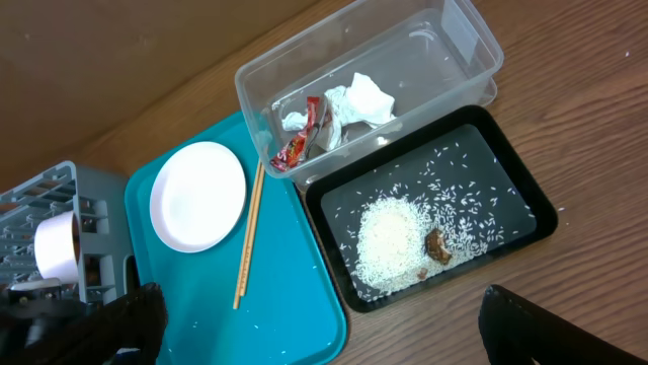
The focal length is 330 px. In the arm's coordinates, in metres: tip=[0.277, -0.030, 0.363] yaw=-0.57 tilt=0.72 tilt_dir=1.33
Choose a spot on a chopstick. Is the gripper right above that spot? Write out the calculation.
Chopstick: at (253, 216)
Where the gripper would land: (396, 273)
Gap right in the image ≈ -0.218 m
Gap up in the image ≈ 0.083 m
Image right, in the arm's axes = (cos(yaw), sin(yaw)) = (cos(-0.57), sin(-0.57)) = (0.842, -0.540)
Image up, in the arm's axes = (-sin(yaw), cos(yaw)) = (0.540, 0.842)
Move = gap right × image right + gap up × image up = -0.218 × (0.842, -0.540) + 0.083 × (0.540, 0.842) = (-0.139, 0.188) m
Target = tip + move = (0.277, -0.030) + (-0.139, 0.188) = (0.138, 0.158) m
Distance to move = √((-0.139)² + 0.188²) = 0.234 m
Lined up (within 0.02 m)? 0.234 ≥ 0.02, so no
